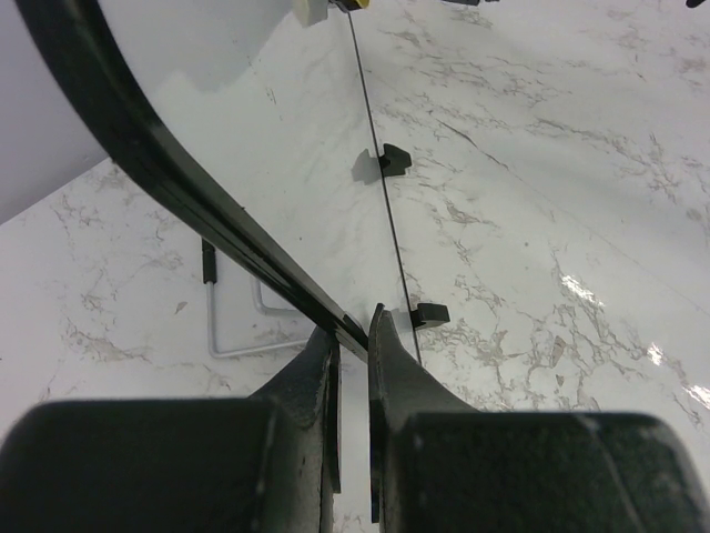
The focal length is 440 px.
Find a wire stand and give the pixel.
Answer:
(211, 320)

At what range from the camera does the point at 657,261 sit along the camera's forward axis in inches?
14.37

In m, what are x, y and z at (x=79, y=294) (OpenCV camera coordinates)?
(-0.226, 0.021, 0.344)

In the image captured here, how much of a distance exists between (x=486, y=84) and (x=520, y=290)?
0.758 feet

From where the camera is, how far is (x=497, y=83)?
451 millimetres

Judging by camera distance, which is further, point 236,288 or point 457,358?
point 236,288

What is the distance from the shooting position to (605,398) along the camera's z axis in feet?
1.037

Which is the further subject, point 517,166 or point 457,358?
point 517,166

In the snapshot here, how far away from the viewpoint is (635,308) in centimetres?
34.7

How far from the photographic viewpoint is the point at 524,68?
462mm

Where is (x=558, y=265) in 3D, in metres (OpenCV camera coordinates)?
(0.165, -0.002, 0.362)

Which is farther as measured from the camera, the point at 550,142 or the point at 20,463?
the point at 550,142

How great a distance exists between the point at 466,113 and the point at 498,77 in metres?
0.066

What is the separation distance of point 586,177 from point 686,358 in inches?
6.86

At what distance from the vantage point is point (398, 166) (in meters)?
0.378

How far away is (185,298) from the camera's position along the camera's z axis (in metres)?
0.344

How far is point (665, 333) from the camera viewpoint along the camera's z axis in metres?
0.338

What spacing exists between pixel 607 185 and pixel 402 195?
0.191 metres
